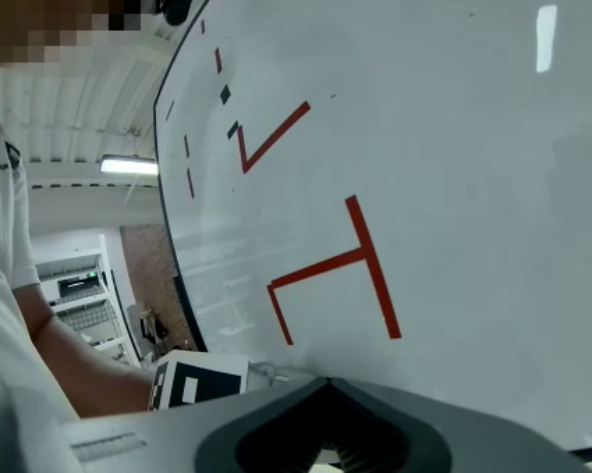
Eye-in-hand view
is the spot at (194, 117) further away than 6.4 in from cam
Yep.
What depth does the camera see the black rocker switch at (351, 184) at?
No black rocker switch in view, so I can't say.
